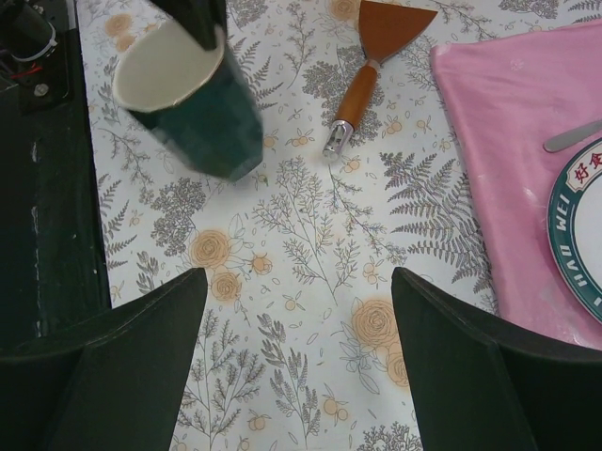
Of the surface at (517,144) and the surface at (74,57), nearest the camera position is the surface at (517,144).
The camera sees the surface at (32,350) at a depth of 6.8 centimetres.
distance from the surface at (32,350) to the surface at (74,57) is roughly 54.9 centimetres
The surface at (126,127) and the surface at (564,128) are 45.9 centimetres apart.
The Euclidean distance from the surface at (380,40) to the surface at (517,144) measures 18.5 centimetres.
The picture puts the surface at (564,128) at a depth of 34.0 centimetres.
